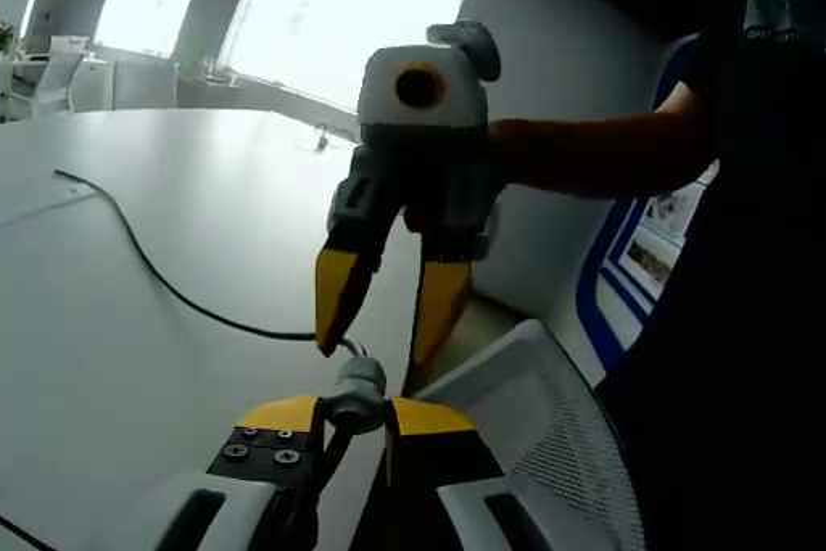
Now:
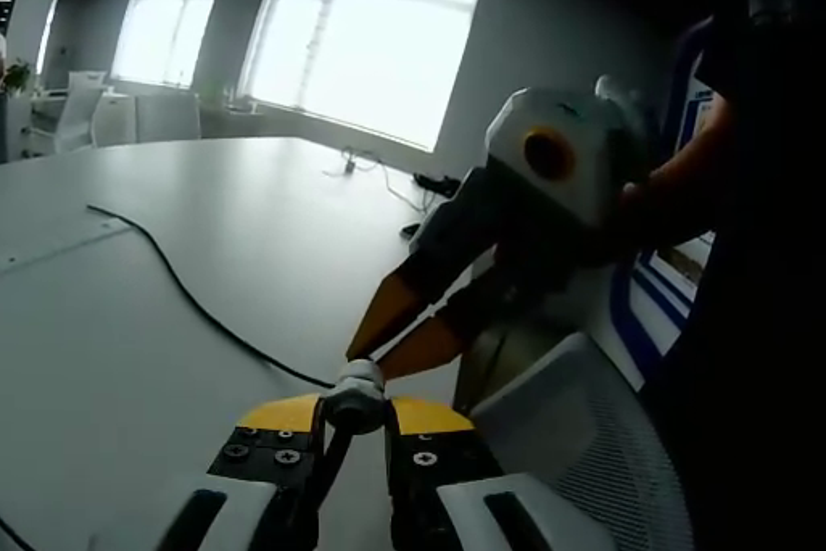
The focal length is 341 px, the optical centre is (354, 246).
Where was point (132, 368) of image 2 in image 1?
[89, 332]
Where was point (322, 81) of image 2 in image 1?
[303, 56]
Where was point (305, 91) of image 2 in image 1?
[284, 65]
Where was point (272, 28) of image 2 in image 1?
[258, 1]
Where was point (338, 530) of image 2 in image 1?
hidden
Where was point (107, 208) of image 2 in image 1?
[75, 173]
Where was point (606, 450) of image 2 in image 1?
[557, 441]
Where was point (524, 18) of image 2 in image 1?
[513, 11]
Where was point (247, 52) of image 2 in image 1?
[230, 24]
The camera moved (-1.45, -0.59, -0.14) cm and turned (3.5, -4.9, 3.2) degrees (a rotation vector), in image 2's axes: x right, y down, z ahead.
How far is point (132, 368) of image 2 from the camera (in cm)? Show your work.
In image 1: (89, 332)
Lens distortion: too large to triangulate
Estimated depth ~ 27.4 cm
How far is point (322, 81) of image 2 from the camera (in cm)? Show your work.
In image 1: (303, 56)
Lens distortion: too large to triangulate
Estimated depth ~ 254.5 cm
